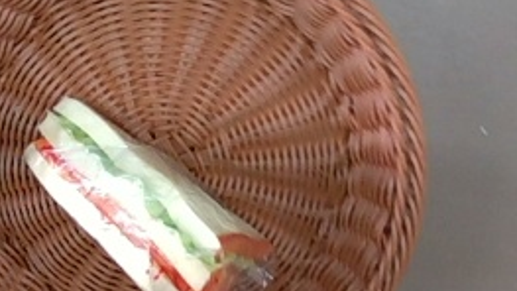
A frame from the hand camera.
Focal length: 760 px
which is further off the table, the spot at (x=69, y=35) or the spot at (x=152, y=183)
spot at (x=152, y=183)
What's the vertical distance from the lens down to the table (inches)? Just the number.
18.3
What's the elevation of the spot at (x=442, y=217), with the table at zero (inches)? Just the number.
0.0
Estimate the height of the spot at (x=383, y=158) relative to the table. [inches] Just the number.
1.8
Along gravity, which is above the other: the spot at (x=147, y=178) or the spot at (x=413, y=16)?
spot at (x=147, y=178)
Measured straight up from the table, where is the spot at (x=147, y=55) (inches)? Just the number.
0.7
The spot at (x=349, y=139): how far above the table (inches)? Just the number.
0.7
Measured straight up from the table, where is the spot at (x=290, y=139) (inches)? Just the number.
0.6
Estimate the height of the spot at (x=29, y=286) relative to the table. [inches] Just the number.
0.8
